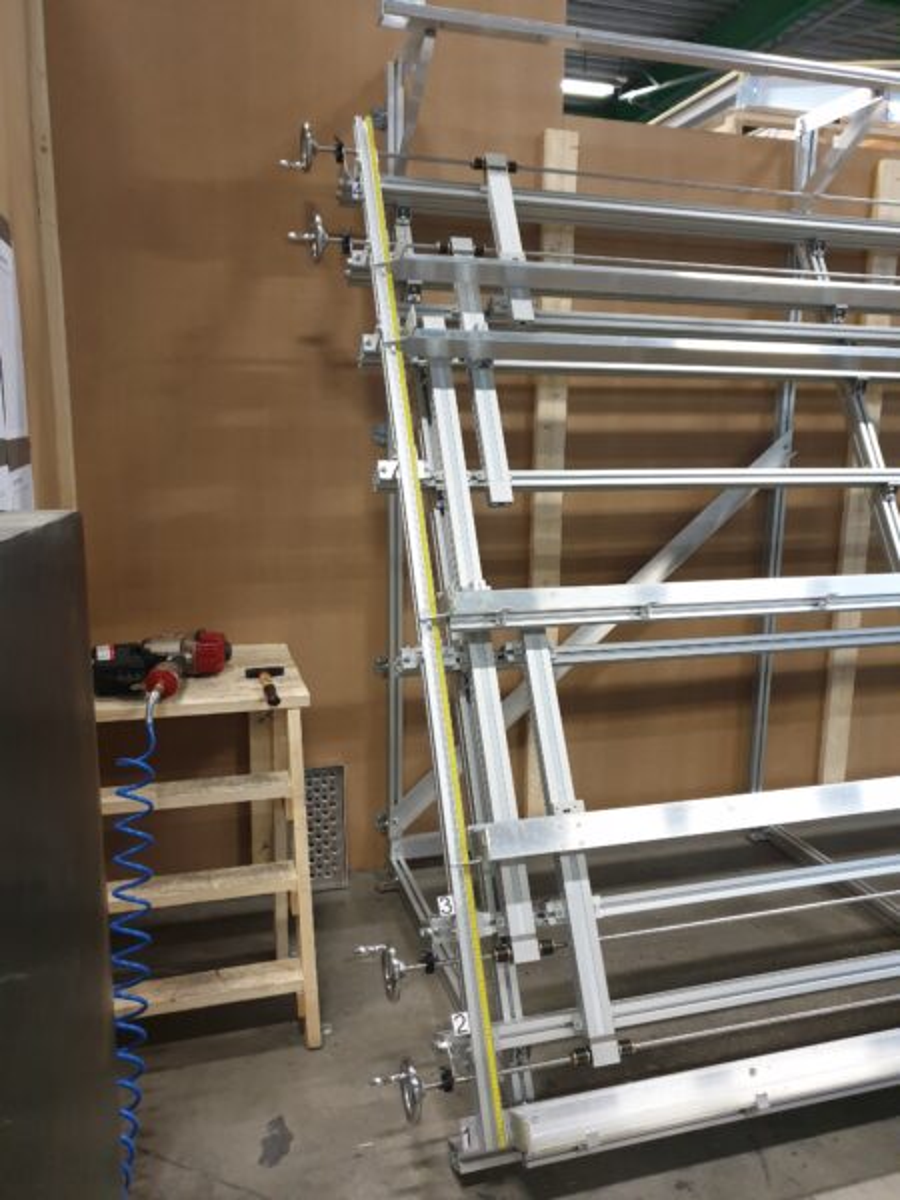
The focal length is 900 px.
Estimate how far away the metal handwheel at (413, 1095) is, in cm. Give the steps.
Opposite edges: (404, 1114), (451, 1070)
Real size ≈ 14.1 cm
Size in pixels = √((451 − 404)² + (1114 − 1070)²) = 64 px
Distance from the camera = focal length × real size / size in pixels = 900 × 14.1 / 64 = 198.3 cm
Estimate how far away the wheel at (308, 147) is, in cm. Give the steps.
Opposite edges: (278, 161), (344, 161)
Real size ≈ 17.4 cm
Size in pixels = 344 − 278 = 66 px
Distance from the camera = focal length × real size / size in pixels = 900 × 17.4 / 66 = 237.3 cm
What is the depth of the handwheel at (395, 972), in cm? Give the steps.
Opposite edges: (358, 945), (398, 998)
Real size ≈ 15.0 cm
Size in pixels = √((398 − 358)² + (998 − 945)²) = 66 px
Distance from the camera = focal length × real size / size in pixels = 900 × 15.0 / 66 = 204.5 cm
